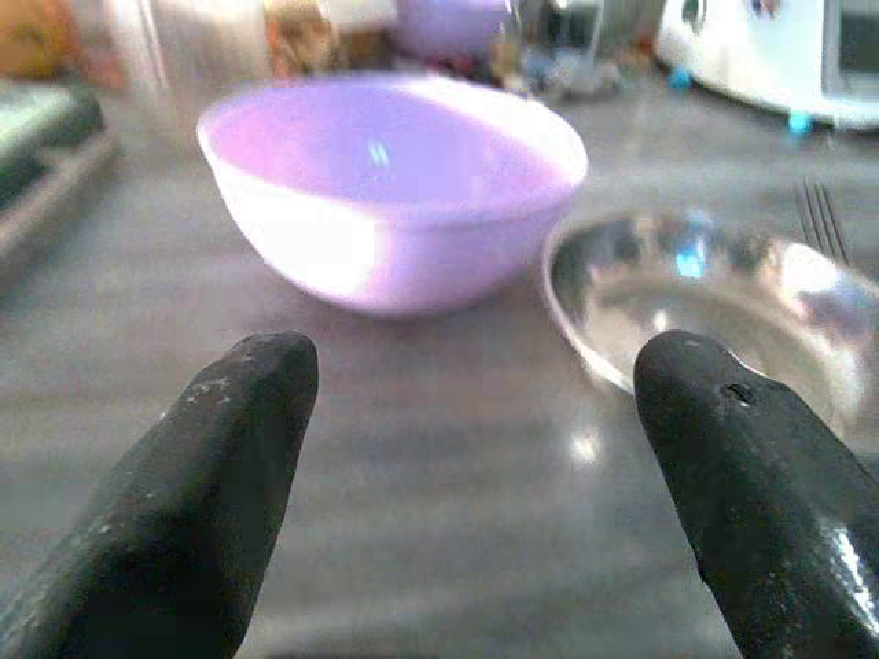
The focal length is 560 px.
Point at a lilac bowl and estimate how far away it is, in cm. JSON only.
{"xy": [398, 195], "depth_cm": 25.3}
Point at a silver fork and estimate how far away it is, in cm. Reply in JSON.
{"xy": [822, 232], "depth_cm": 30.1}
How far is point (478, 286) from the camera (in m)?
0.183
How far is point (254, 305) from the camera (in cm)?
21.6
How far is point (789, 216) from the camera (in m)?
0.316
